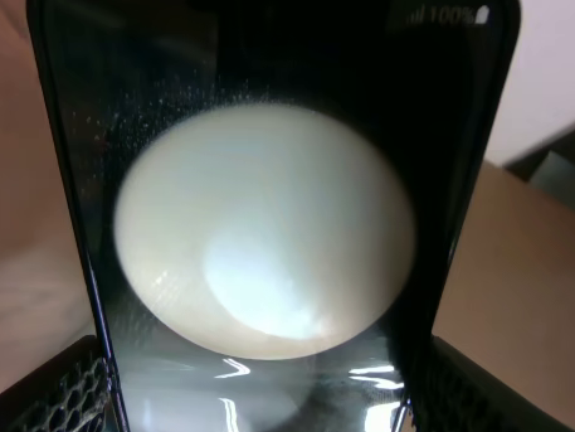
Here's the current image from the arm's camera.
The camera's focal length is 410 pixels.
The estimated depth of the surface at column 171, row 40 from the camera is 0.061 metres.
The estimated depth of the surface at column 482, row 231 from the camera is 0.887 metres.
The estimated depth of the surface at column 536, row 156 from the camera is 0.866 metres.
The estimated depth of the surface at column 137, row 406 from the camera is 0.091 metres.
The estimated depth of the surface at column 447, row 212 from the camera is 0.075 metres.
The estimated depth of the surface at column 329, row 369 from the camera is 0.089 metres.
